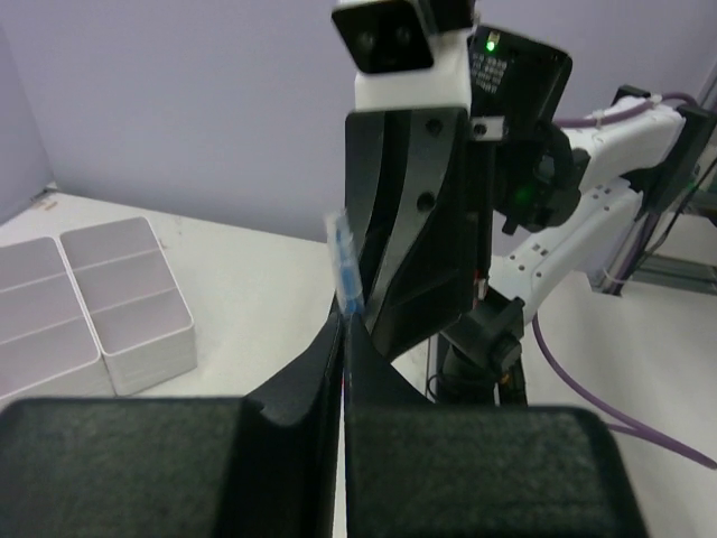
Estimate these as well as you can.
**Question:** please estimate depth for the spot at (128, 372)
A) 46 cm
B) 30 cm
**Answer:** A

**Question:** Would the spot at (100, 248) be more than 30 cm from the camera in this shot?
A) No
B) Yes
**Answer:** B

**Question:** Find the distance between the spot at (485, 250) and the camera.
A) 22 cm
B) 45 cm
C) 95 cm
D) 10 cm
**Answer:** A

